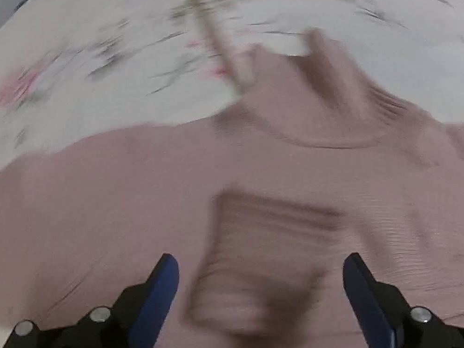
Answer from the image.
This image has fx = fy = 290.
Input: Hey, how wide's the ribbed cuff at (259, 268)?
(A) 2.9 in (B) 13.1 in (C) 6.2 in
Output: A
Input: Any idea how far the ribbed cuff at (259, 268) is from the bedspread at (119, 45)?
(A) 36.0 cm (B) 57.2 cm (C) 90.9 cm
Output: A
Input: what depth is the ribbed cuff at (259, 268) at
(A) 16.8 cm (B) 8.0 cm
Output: A
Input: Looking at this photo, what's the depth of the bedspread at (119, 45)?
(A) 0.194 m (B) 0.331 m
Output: B
